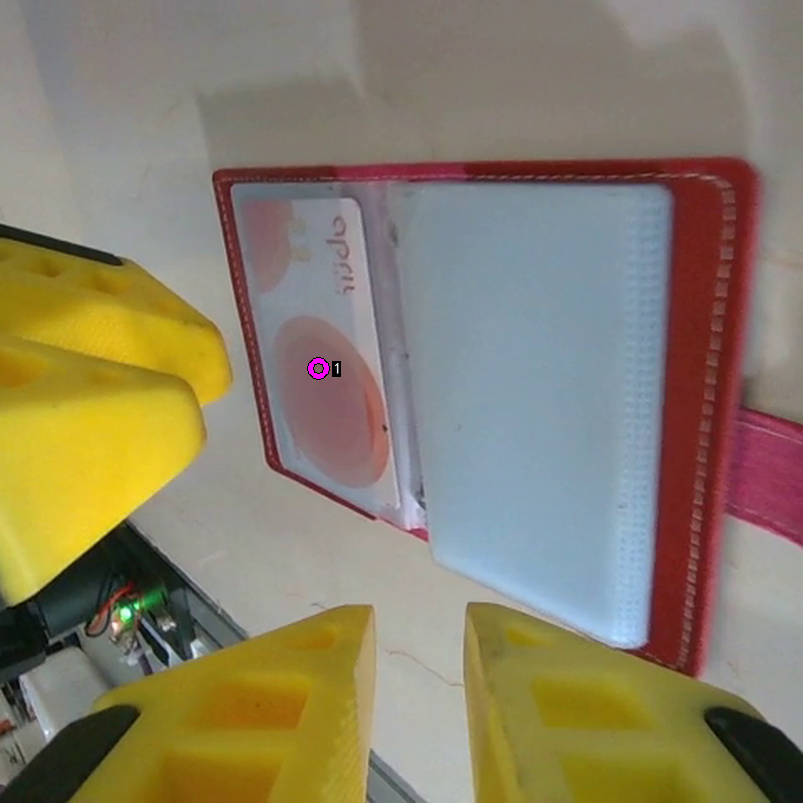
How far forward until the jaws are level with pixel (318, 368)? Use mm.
104
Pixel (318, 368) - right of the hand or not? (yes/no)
no
